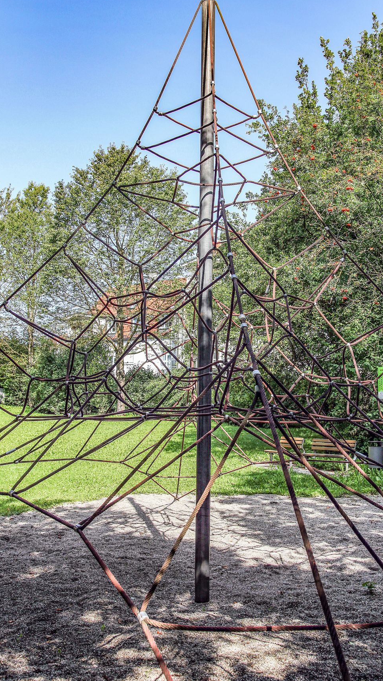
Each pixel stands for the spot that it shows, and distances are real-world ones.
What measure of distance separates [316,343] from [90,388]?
9981mm

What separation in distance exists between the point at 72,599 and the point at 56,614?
23 cm

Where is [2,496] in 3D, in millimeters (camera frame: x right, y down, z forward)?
(-2429, 1998, 6463)

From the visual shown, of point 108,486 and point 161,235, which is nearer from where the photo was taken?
point 108,486

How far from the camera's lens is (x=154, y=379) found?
717 inches

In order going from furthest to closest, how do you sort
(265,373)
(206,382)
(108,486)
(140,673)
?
(265,373) > (108,486) > (206,382) > (140,673)

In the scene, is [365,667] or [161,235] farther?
[161,235]

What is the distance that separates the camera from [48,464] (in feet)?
29.1

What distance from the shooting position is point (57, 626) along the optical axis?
2.65m

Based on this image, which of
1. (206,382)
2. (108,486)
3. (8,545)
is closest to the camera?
(206,382)

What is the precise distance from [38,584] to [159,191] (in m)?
16.6

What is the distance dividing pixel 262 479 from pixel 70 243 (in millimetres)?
12977

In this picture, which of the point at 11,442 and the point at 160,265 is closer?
the point at 11,442

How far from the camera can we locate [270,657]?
7.55 feet

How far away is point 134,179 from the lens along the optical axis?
18109 mm

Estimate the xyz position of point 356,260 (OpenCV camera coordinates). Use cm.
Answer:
(273, -133, 831)

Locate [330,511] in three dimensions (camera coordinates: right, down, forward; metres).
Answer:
(1.50, 1.83, 5.39)

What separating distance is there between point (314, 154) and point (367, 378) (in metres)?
4.55

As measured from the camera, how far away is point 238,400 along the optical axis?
1214cm

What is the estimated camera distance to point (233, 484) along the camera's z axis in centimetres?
699

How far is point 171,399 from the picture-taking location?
54.7 feet

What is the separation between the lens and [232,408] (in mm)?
2338

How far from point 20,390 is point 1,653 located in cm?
1878
